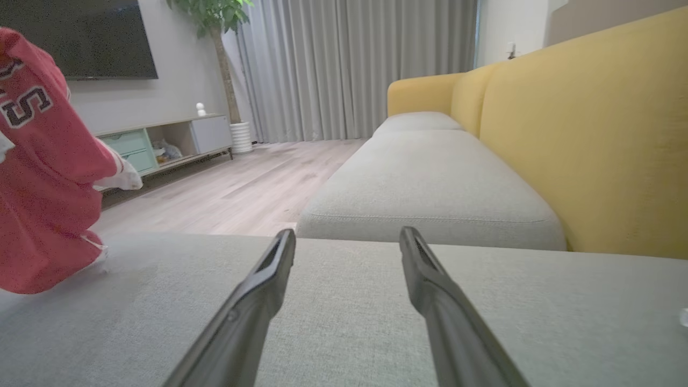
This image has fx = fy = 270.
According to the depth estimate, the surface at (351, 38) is 3213 millimeters from the camera.
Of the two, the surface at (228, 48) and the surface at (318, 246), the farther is the surface at (228, 48).
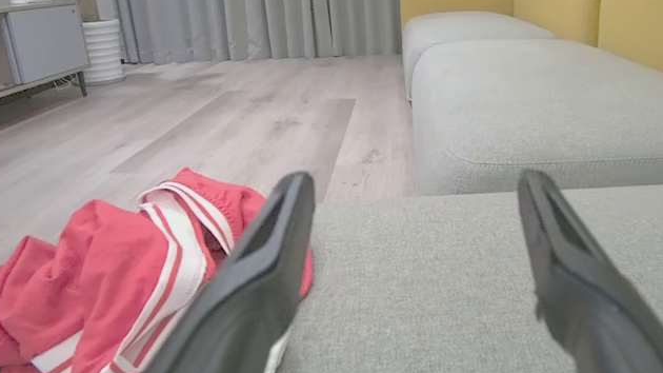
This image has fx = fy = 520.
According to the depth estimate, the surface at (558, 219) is 88 millimeters from the camera.
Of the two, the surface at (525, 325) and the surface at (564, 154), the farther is the surface at (564, 154).
